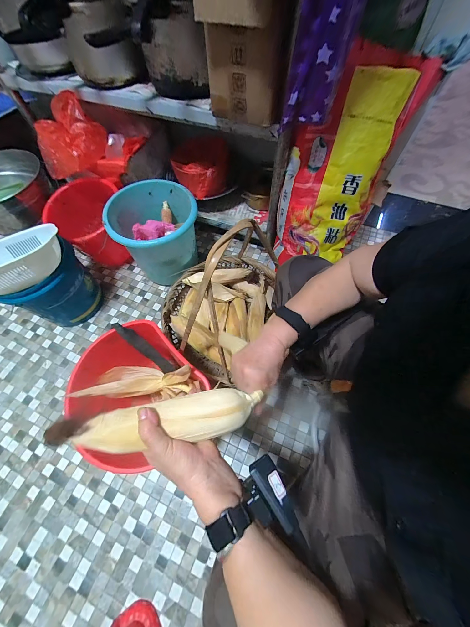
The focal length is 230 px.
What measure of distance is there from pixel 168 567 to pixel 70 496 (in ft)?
1.052

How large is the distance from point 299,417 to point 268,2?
95.1 centimetres

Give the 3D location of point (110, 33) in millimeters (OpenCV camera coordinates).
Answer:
(-285, -638, 525)

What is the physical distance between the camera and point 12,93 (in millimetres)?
790

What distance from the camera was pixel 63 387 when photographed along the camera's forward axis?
2.519 ft

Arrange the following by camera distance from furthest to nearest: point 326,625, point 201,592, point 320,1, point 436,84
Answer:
point 436,84 > point 201,592 > point 320,1 > point 326,625

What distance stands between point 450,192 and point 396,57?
76.2cm

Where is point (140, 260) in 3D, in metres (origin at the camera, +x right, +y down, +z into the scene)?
(-0.342, -0.190, 0.828)

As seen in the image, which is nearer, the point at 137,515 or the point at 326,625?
the point at 326,625

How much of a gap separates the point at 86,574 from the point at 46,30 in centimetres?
131.6

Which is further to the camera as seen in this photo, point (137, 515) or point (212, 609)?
point (137, 515)

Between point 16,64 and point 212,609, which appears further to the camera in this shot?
point 16,64

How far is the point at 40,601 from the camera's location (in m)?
0.540

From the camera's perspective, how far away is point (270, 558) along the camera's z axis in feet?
0.722

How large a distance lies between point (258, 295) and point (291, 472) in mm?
540

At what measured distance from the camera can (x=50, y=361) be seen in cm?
80.4

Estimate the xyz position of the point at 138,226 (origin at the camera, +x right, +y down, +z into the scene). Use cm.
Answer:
(-33.4, -30.2, 79.8)

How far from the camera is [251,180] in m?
0.916

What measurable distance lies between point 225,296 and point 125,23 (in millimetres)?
690

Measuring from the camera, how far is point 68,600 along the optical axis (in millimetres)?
544

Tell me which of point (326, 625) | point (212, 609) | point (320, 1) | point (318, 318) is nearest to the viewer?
point (326, 625)

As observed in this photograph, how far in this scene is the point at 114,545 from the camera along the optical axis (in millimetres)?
587

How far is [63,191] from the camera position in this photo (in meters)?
0.822
